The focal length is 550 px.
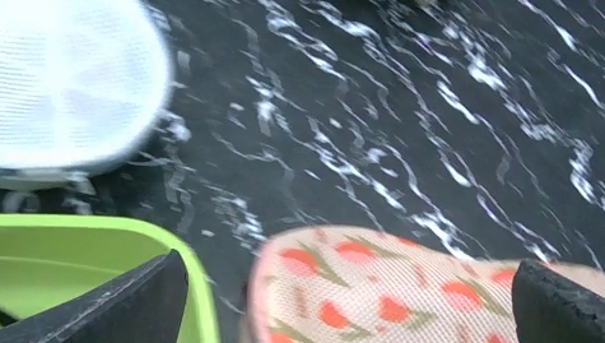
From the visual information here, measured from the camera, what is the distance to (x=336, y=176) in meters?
0.482

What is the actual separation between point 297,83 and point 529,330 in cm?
42.4

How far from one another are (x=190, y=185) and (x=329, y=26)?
0.225 metres

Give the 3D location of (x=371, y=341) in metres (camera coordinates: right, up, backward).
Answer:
(0.047, -0.115, -0.366)

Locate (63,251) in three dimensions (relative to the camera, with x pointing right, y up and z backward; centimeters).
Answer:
(-15.8, -5.4, -37.7)

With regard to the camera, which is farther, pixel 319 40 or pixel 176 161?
pixel 319 40

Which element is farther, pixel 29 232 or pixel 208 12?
pixel 208 12

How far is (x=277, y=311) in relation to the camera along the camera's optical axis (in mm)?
353

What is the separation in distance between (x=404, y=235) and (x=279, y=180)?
0.380 feet

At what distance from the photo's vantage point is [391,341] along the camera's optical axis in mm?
368

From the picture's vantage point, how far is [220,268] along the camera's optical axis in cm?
43.2

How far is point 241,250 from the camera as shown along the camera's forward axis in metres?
0.441

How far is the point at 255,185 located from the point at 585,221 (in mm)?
300

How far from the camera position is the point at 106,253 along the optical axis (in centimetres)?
38.0

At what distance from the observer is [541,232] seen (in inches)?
18.60

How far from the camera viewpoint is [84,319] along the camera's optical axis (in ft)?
0.324

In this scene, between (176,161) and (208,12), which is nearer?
(176,161)
